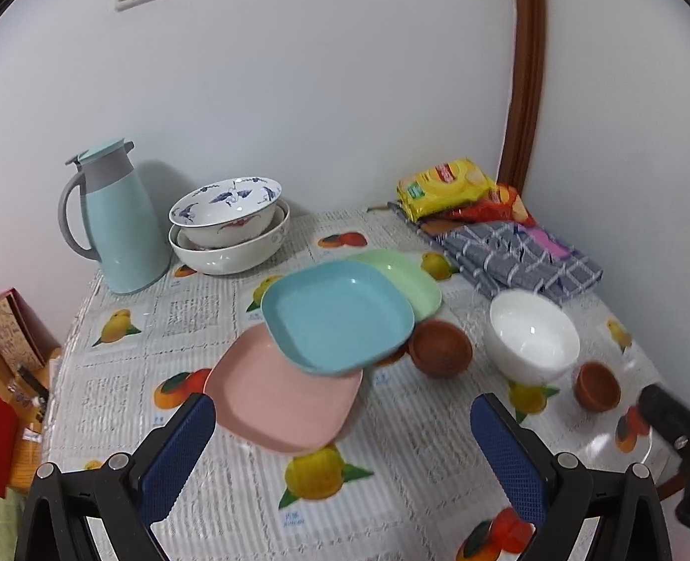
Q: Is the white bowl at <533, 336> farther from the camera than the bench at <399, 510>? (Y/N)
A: Y.
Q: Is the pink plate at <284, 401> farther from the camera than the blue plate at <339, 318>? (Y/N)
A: N.
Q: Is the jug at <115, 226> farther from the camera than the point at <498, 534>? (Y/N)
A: Y.
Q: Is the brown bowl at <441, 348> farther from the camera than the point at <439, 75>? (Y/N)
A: N.
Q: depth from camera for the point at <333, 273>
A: 35.9 centimeters.
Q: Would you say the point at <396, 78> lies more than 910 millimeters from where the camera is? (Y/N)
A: N.
